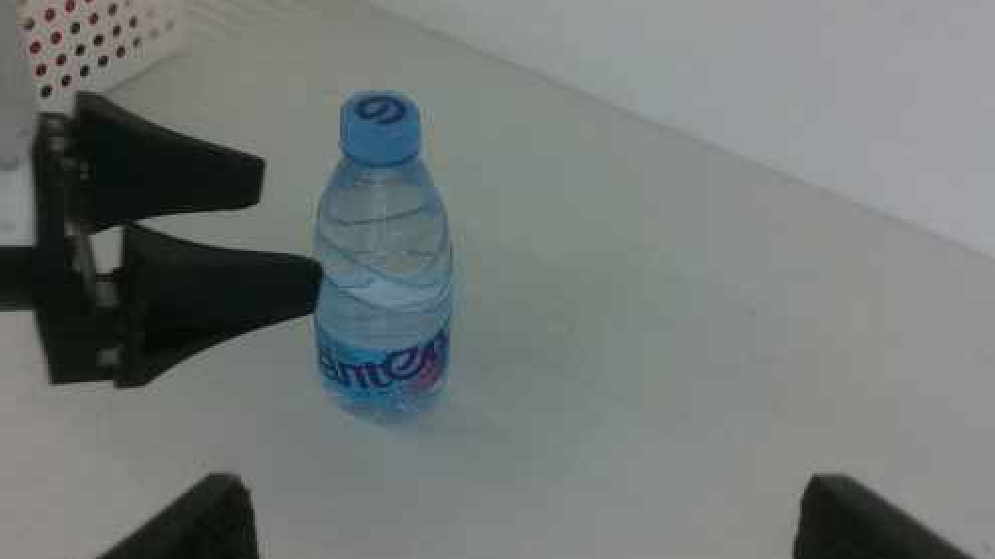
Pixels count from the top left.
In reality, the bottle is 0.061 m wide.
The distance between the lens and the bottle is 0.384 m.
